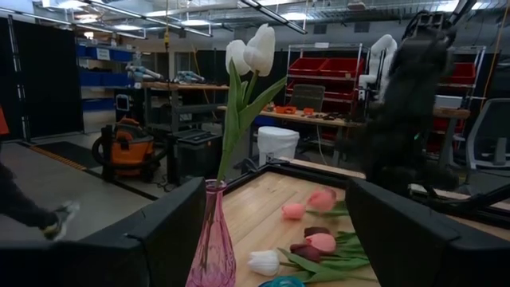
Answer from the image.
move to the pink vase in tool frame (metres; positive means right and up and forward): -0.07, -0.21, 0.16
Image vertical correction to aim the gripper at the green stem at pixel (256, 72): up
gripper lateral delta to the green stem at pixel (256, 72) (metres; positive means right): -0.01
TCP approach offset of the green stem at pixel (256, 72) (metres): 0.17
